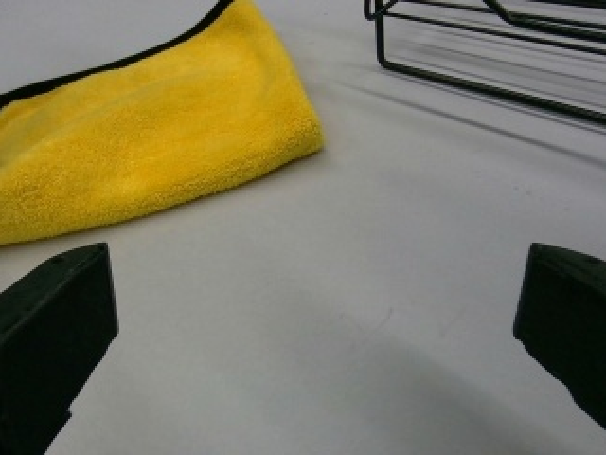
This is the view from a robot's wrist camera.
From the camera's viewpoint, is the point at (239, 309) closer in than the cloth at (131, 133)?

Yep.

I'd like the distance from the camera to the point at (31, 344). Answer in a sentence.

The range from the camera to the point at (31, 344) is 0.061 meters.

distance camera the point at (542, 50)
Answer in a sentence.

The distance from the camera to the point at (542, 50) is 0.240 meters.

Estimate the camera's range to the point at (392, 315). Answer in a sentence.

The point at (392, 315) lies at roughly 0.152 meters from the camera.

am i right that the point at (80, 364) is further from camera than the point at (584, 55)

Nope.

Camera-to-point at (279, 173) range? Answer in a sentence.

In camera coordinates, the point at (279, 173) has a depth of 0.209 meters.

